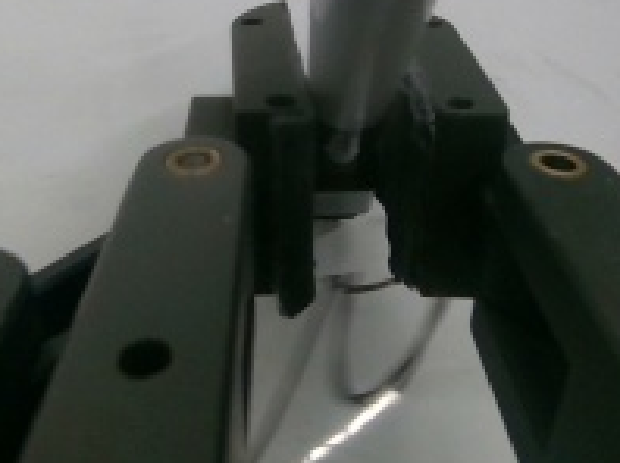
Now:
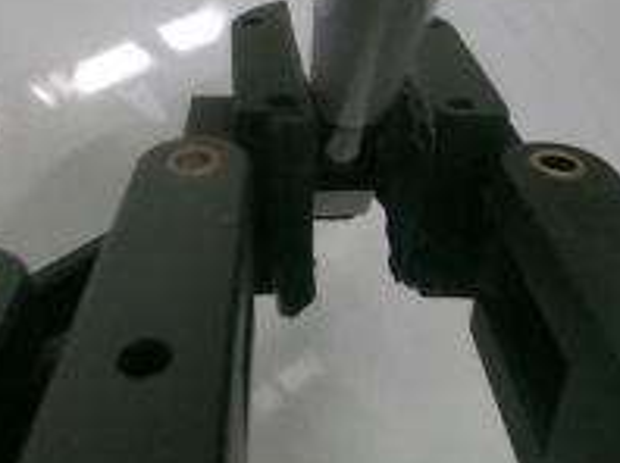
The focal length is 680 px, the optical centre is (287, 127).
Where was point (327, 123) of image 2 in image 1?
on the gripper
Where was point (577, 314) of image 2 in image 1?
on the gripper
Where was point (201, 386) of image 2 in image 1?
on the gripper
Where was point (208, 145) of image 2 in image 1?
on the gripper
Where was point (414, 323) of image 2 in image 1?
out of view
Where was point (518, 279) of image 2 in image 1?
on the gripper
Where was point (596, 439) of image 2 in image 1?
on the gripper
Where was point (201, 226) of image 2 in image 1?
on the gripper
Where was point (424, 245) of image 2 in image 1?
on the gripper
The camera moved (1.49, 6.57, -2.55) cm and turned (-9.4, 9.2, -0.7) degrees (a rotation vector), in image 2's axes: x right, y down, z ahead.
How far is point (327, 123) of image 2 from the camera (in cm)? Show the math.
In image 1: it moves with the camera, so can't triangulate
Depth by eye ≈ 9.4 cm
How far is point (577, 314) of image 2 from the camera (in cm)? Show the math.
In image 1: it moves with the camera, so can't triangulate
Depth by eye ≈ 6.0 cm
